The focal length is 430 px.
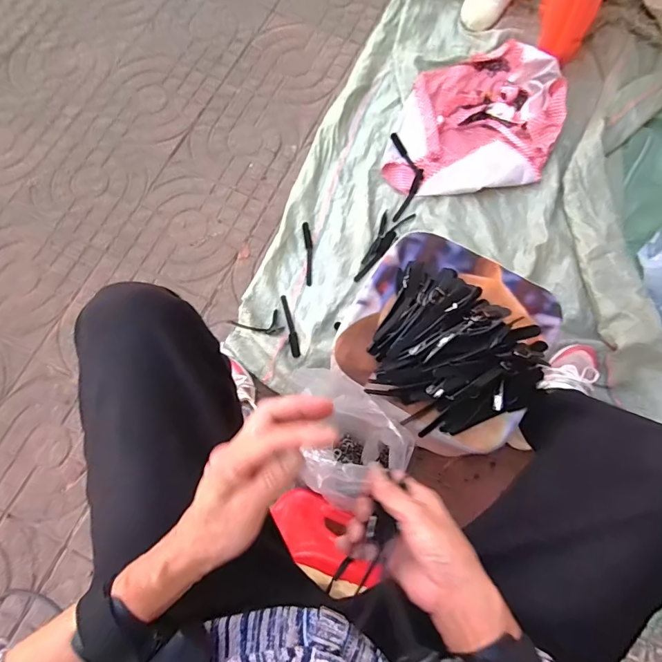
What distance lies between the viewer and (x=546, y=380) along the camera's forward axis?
76.1 centimetres

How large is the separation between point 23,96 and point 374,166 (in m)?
0.870

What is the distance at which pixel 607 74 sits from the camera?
1054mm

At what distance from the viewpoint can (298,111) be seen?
1.015m

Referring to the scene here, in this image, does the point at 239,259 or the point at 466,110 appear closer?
the point at 239,259

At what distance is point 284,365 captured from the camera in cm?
79.8

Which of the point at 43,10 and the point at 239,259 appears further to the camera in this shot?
the point at 43,10

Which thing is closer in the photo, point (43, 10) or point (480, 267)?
point (480, 267)

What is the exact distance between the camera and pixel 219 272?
0.895m

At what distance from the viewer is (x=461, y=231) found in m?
0.913

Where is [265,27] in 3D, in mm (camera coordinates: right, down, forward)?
(-168, -783, 1101)

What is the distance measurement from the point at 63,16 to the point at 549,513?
1523 mm

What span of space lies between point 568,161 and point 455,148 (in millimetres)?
256

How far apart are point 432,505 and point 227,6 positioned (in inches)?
51.17

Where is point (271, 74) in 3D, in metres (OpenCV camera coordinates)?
(-0.148, -0.633, 1.055)

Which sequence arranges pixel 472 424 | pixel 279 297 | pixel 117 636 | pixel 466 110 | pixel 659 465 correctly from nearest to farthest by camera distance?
pixel 117 636 → pixel 659 465 → pixel 472 424 → pixel 279 297 → pixel 466 110

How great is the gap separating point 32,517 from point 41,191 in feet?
2.234

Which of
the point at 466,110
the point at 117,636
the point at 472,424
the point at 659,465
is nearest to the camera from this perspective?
the point at 117,636

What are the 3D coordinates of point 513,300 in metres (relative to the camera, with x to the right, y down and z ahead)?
(0.255, -0.043, 0.596)

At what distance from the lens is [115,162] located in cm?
98.0

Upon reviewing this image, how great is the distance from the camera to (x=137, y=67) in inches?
41.80

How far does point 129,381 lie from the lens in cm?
35.0

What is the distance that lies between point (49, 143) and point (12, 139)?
3.28 inches
